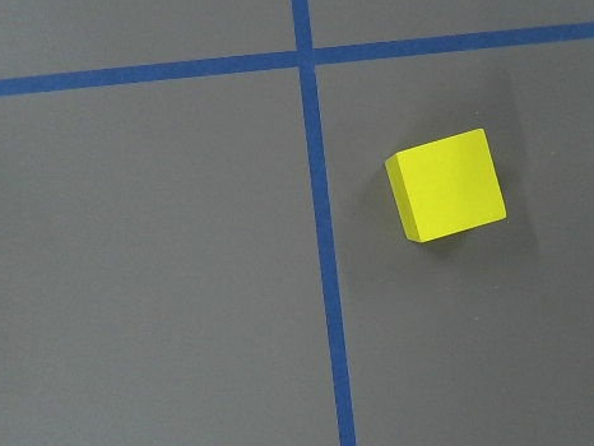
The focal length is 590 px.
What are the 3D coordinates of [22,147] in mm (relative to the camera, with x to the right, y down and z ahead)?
(-166, -46, 370)

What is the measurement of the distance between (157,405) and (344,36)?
0.256 metres

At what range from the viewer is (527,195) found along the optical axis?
36.3 cm

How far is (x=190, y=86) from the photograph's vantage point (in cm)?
36.7

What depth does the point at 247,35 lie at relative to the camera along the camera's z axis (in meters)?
0.366

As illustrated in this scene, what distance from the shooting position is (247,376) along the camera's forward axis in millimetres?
369

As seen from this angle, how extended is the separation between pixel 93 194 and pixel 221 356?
12.6 centimetres

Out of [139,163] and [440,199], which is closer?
[440,199]

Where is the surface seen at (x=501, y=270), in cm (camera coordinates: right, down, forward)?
(12.9, 3.0, 36.5)

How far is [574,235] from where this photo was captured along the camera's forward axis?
0.363 meters

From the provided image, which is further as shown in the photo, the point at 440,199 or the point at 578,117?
the point at 578,117

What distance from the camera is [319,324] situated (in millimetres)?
367

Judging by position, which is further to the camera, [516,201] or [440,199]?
[516,201]

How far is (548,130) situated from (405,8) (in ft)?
0.384

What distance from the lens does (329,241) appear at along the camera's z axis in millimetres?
367

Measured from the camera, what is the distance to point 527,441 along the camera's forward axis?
1.199 feet

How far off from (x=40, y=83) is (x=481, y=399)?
0.334 metres

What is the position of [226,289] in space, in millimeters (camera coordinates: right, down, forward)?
(-43, 41, 368)

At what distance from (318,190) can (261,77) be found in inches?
3.04

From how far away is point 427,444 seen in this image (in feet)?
1.204

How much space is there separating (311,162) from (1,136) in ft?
0.615
